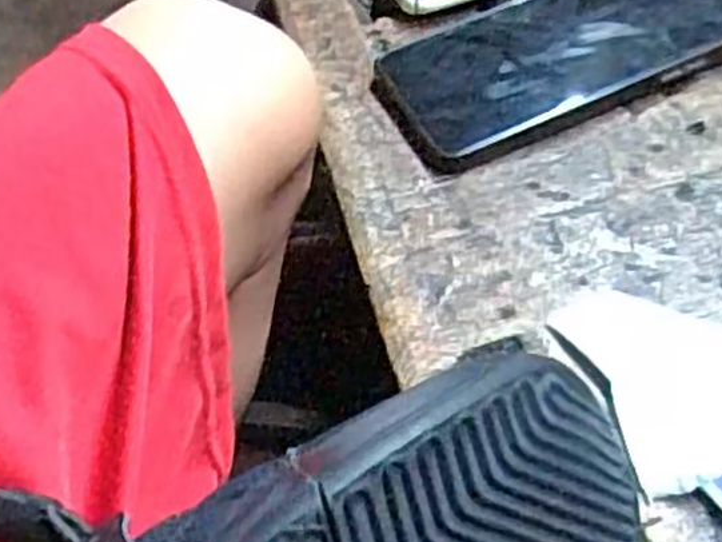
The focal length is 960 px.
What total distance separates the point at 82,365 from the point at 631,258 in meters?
0.212

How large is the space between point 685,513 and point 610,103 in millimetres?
195

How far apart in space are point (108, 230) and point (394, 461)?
6.46 inches

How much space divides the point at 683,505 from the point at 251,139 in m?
0.228

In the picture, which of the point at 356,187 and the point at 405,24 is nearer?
the point at 356,187

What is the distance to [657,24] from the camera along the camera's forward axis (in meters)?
0.443

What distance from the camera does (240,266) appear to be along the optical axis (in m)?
0.442

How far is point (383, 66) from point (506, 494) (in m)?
0.258

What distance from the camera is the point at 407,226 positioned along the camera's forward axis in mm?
399

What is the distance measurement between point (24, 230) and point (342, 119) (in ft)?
0.507

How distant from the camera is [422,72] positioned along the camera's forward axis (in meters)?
0.443

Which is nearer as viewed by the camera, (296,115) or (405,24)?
(296,115)

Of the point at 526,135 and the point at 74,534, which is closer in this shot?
the point at 74,534

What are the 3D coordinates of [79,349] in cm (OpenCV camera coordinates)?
(-10.0, 2.8, 35.2)

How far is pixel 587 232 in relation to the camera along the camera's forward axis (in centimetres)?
38.7

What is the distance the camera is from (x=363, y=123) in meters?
0.437

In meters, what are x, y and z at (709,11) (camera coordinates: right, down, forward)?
(0.164, -0.122, 0.443)

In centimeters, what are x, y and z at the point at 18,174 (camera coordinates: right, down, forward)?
(-12.1, -3.4, 35.4)

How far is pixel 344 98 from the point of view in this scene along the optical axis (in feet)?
1.476

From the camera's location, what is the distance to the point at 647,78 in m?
0.427

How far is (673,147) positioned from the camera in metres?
0.409

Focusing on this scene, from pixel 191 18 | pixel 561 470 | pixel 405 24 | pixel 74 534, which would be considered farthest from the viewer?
pixel 405 24

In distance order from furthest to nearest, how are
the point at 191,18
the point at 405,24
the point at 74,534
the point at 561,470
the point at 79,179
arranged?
the point at 405,24 → the point at 191,18 → the point at 79,179 → the point at 74,534 → the point at 561,470
